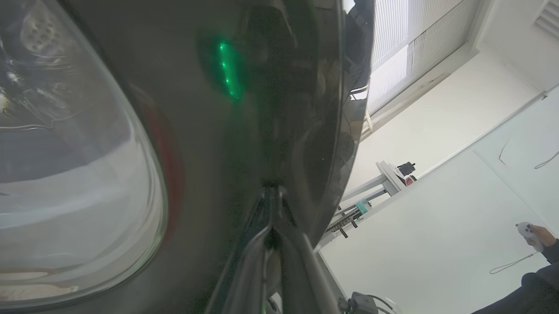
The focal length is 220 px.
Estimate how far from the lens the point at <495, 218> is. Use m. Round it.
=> 1.26m
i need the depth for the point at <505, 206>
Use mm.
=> 1246mm
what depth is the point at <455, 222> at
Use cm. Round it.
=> 136cm
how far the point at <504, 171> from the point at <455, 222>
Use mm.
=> 412mm
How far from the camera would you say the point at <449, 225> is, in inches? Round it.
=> 54in
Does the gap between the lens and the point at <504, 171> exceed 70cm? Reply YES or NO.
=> YES
